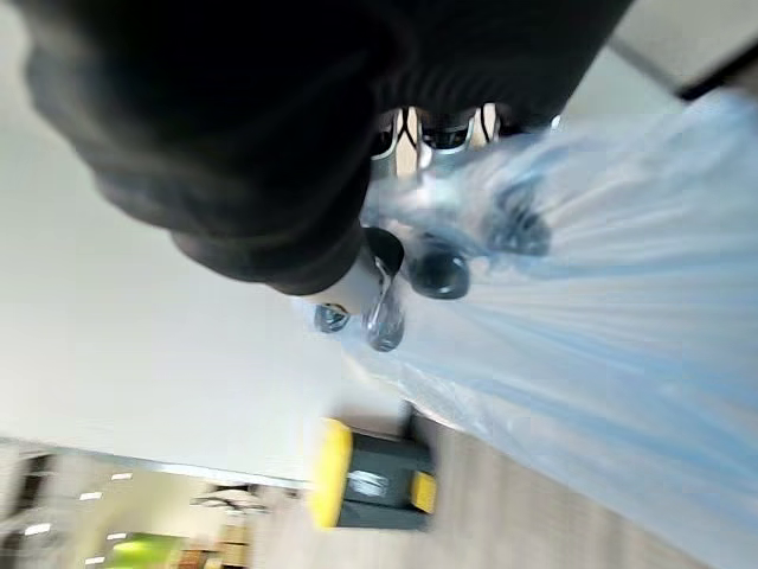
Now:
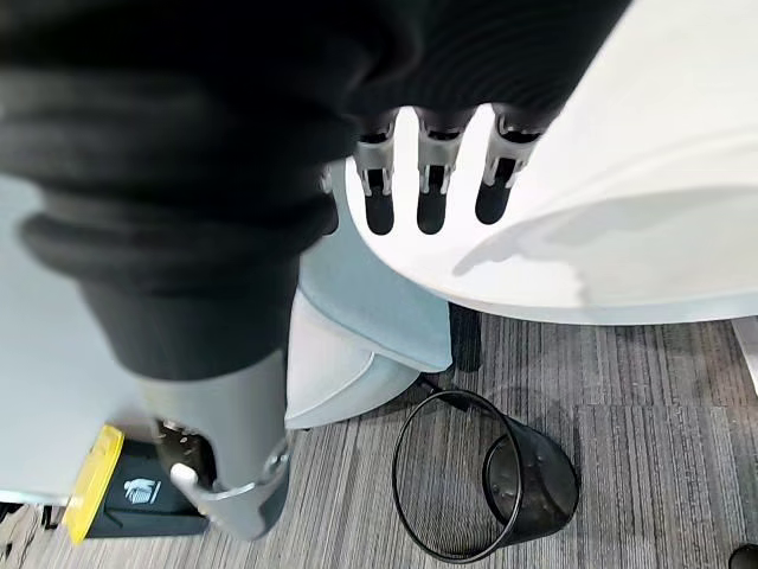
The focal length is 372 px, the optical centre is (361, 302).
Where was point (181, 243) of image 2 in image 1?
on the gripper
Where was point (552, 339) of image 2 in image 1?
out of view
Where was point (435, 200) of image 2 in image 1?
moved
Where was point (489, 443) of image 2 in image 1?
out of view
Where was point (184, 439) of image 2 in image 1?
on the gripper
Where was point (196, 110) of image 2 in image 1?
on the gripper
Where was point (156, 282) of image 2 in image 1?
on the gripper
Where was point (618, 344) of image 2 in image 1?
out of view
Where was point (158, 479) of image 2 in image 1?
[384, 471]
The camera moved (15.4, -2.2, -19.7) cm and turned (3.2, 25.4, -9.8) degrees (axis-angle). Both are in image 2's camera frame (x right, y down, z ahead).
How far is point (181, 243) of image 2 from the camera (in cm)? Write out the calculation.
Match in image 1: it moves with the camera, so can't triangulate
Depth ≈ 5.0 cm
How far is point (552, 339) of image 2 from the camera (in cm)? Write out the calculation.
Match in image 1: out of view, so can't triangulate
Depth ≈ 78.0 cm
